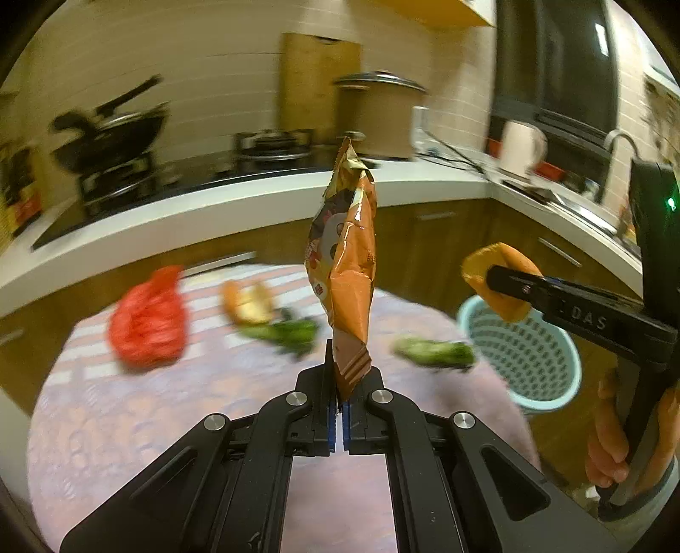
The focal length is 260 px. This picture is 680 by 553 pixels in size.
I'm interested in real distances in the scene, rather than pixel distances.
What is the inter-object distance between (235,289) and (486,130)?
141.3 centimetres

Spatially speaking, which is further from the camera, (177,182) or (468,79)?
(468,79)

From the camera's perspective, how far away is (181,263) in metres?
0.331

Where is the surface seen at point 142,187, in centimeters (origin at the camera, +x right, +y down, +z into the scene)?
(-39.4, -18.8, 38.6)

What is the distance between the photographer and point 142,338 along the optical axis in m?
0.202

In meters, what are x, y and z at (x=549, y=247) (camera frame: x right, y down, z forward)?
(0.566, -0.091, 0.529)

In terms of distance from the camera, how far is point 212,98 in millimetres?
615

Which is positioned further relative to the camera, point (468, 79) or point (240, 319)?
point (468, 79)

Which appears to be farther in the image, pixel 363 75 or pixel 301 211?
pixel 363 75

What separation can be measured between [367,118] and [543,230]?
549 mm

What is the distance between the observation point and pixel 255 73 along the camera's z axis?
0.631m

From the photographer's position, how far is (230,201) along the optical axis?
31.4cm

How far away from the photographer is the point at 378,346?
0.915 feet

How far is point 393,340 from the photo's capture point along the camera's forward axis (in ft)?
0.944

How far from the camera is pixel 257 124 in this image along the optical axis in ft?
2.462

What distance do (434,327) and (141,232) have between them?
39.7cm

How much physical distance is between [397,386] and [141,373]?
0.271m

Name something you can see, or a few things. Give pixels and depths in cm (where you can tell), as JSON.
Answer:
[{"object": "orange snack bag", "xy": [346, 272], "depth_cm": 8.0}, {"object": "floral cloth", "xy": [128, 426]}, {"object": "red plastic bag", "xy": [147, 323], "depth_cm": 21.0}, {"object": "black wok", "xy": [111, 136]}, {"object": "kettle", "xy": [522, 149], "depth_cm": 72.1}]
